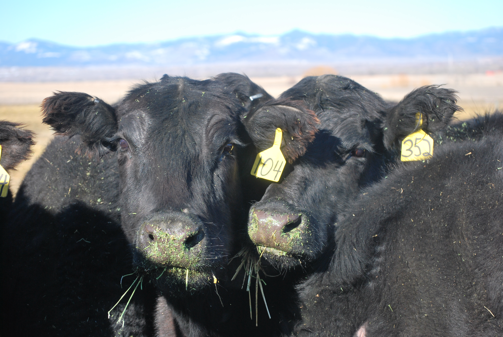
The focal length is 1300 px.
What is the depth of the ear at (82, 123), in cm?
286.0
